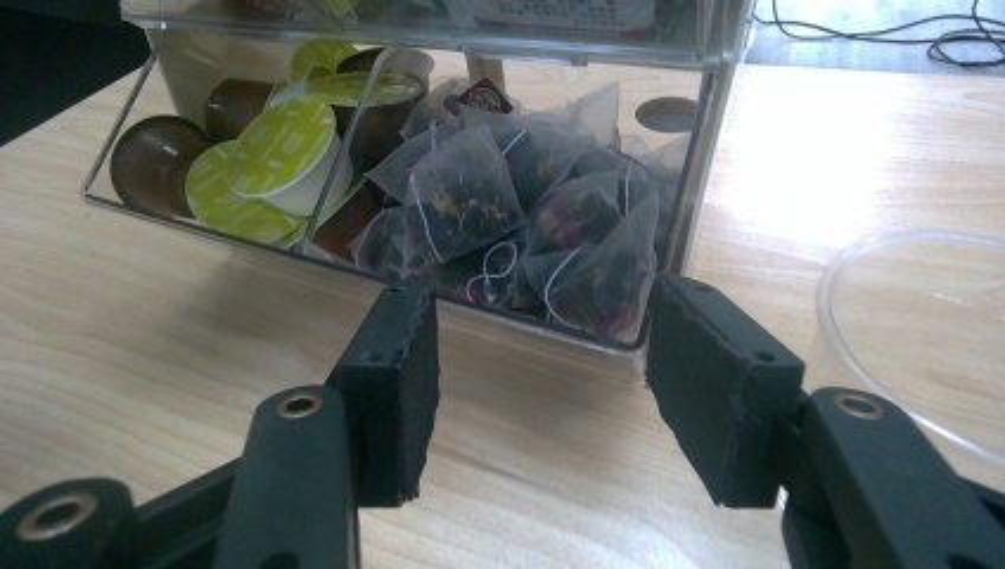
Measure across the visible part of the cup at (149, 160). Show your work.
Real size ≈ 3.4 cm
Edge pixels: (115, 151), (186, 170)
Size in the image = √((186 − 115)² + (170 − 151)²) = 73 px
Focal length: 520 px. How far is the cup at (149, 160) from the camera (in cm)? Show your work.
Depth = focal length × real size / size in the image = 520 × 3.4 / 73 = 24.2 cm
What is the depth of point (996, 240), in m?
0.26
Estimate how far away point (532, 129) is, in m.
0.21
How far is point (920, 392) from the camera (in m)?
0.21
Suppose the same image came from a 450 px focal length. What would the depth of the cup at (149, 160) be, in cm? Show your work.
Depth = focal length × real size / size in the image = 450 × 3.4 / 73 = 21.0 cm
